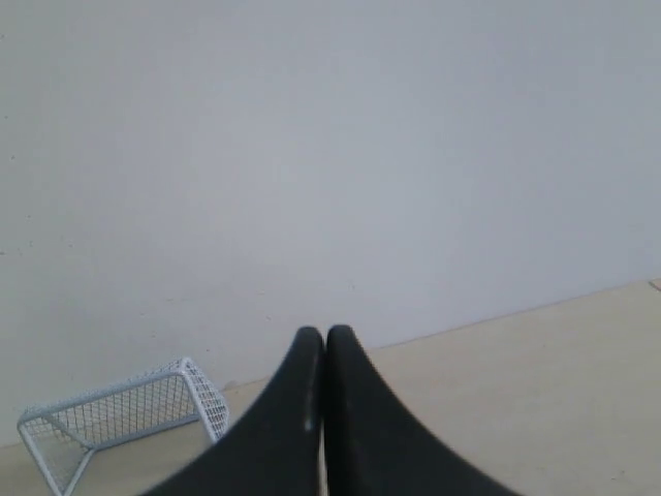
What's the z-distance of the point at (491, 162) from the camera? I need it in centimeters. Close to 62.5 centimeters.
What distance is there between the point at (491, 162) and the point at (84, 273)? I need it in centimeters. About 54.8 centimeters, straight-line.
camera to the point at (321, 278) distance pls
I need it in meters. Its depth is about 0.686 meters.
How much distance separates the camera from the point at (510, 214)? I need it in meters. 0.649 meters, roughly.
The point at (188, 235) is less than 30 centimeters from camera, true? no
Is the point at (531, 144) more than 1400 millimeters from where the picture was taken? no
